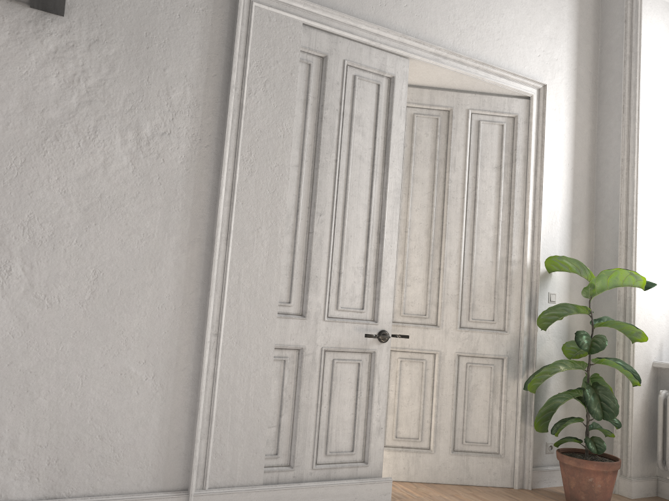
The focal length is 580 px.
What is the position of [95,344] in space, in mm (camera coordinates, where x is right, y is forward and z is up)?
(-1170, 2831, -434)

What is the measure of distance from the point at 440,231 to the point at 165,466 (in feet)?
7.81

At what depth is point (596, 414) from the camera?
3.60 meters

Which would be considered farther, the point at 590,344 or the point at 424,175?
the point at 424,175

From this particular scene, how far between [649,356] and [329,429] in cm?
244

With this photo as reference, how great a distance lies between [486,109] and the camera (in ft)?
14.0

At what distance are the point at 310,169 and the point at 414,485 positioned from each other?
2215 millimetres

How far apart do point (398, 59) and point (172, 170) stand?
5.55ft

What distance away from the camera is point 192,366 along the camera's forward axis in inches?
120

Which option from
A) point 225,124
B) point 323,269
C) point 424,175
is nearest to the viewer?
point 225,124

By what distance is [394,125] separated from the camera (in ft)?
12.3

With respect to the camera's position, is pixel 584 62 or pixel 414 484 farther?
pixel 584 62

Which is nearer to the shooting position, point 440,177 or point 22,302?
point 22,302

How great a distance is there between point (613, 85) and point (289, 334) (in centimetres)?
325

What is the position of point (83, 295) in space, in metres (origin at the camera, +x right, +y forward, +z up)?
(-1.22, 2.82, -0.20)

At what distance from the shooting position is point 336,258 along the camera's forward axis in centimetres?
351

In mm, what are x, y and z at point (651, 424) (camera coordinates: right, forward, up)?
(2261, 4137, -1208)

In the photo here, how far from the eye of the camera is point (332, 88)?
3.55 metres

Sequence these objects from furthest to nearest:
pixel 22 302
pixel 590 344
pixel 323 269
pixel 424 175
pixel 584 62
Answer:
pixel 584 62 → pixel 424 175 → pixel 590 344 → pixel 323 269 → pixel 22 302

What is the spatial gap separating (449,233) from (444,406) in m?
1.21

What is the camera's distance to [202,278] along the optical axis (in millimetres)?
3092

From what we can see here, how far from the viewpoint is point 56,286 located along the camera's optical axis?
2768mm

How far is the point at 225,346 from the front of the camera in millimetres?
3128
